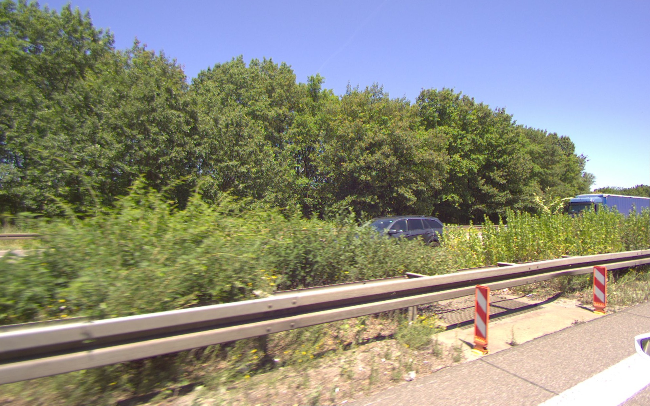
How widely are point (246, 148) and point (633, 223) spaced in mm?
25343

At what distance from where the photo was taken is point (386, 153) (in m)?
44.0

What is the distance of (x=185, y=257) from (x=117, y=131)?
2335cm

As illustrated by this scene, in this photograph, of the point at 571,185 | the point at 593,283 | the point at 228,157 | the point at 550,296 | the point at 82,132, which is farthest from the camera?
the point at 571,185

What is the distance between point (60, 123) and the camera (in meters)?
23.6

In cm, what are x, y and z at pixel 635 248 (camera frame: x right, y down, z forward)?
(645, 86, 698)

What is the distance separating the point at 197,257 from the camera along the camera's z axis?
2771mm

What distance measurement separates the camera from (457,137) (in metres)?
47.1

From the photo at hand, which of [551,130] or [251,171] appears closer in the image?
[251,171]

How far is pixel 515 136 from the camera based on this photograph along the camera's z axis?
167 feet

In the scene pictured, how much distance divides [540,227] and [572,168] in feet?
277

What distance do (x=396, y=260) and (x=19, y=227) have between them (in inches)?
151

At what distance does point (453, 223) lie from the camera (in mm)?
7409

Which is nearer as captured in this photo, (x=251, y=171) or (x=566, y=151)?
(x=251, y=171)

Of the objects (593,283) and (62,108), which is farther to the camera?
(62,108)

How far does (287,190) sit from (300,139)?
10229mm

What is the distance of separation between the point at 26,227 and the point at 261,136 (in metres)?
27.9

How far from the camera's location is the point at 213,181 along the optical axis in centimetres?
2647

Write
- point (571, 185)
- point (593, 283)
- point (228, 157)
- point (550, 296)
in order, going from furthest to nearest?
point (571, 185) > point (228, 157) > point (550, 296) > point (593, 283)

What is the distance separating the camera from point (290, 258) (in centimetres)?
403

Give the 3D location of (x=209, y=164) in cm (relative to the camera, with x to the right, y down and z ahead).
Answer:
(-1012, -339, 2856)

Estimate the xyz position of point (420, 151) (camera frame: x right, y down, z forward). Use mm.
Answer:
(11461, -6374, 41021)

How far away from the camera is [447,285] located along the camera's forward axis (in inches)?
160
